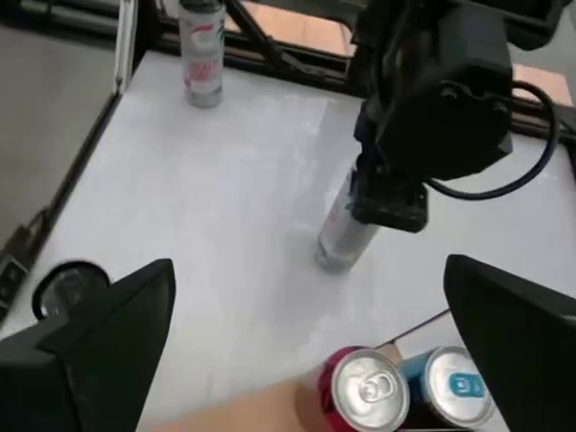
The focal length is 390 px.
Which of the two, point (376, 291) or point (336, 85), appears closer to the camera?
point (376, 291)

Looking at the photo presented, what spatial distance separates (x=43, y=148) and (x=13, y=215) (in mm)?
296

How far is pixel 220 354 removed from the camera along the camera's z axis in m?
0.422

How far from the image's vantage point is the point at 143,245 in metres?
0.468

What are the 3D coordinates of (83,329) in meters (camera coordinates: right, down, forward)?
(-0.034, 0.019, 0.064)

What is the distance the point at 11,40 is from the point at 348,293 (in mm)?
2005

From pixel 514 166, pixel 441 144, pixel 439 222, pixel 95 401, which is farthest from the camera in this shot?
pixel 514 166

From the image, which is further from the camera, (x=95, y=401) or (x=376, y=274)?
(x=376, y=274)

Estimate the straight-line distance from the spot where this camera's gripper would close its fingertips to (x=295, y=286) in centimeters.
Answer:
37.1

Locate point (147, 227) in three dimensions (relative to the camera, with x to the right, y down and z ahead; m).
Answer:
(-0.175, 0.014, 0.481)

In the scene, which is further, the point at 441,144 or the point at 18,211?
the point at 18,211

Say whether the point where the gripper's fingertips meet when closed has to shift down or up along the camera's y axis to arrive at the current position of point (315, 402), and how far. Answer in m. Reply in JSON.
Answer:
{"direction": "down", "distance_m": 0.120}

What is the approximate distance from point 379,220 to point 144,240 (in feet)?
0.991

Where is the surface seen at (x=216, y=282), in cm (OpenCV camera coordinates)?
(-8.5, 7.8, 46.1)

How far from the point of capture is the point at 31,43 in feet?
5.595

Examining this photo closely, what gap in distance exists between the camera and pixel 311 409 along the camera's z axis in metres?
0.303

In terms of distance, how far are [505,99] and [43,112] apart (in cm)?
176.2

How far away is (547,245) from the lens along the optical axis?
0.566m

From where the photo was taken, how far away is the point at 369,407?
264mm

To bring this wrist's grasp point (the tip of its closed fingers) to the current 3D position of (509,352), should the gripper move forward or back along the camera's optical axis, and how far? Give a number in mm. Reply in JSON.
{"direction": "back", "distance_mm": 23}

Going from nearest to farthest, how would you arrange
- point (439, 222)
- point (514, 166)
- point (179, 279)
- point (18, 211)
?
point (179, 279) < point (439, 222) < point (514, 166) < point (18, 211)

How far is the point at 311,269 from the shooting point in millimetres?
489

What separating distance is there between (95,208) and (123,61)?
9.34 inches

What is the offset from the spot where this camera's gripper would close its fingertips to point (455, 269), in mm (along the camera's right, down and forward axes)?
(39, -4, -2)

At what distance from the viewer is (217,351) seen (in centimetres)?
42.4

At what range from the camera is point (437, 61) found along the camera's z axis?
7.80 inches
